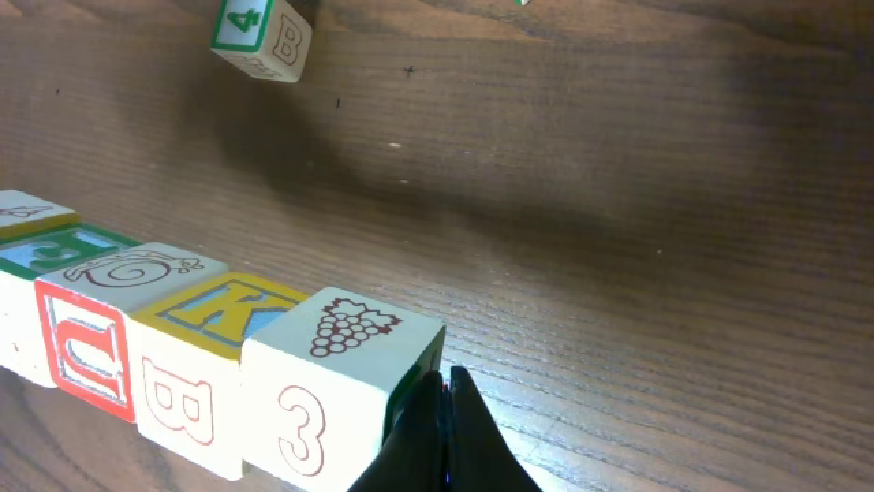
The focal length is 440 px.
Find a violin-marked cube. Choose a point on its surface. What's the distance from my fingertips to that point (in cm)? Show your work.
Where the fingertips would meet: pixel (431, 407), depth: about 9.5 cm
Violin-marked cube: pixel (193, 328), depth: about 9.5 cm
Forward = object depth - fingertip depth = 9.5 - 9.5 = 0.0 cm
Right of the fingertips: about -5.1 cm
Down from the fingertips: about -1.7 cm
Distance = sqrt(forward^2 + right^2 + down^2) = sqrt(0.0^2 + (-5.1)^2 + (-1.7)^2) = 5.4 cm
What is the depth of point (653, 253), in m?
0.163
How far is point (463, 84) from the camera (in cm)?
19.1
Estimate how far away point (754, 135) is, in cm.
15.7
